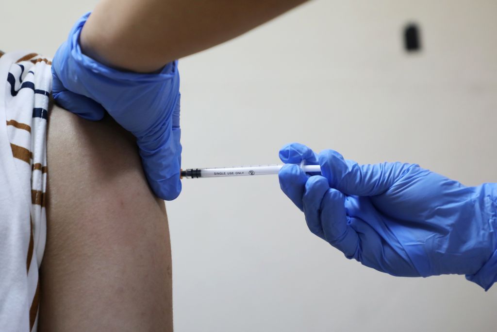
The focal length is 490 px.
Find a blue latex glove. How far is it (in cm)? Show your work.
Pixel: (126, 107)
Edge pixels: (60, 45), (180, 159)
Size in pixels = sqrt((180 - 60)^2 + (159 - 45)^2) = 166 px
Real size: about 9.7 cm
Distance = focal length * real size / size in pixels = 490 * 9.7 / 166 = 28.6 cm
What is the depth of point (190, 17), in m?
0.226
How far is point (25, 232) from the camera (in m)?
0.259
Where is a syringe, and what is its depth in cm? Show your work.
Pixel: (242, 170)
Edge pixels: (181, 173), (320, 167)
Size in pixels = sqrt((320 - 181)^2 + (173 - 167)^2) = 139 px
Real size: about 10.4 cm
Distance = focal length * real size / size in pixels = 490 * 10.4 / 139 = 36.7 cm
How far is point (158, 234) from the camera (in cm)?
31.0
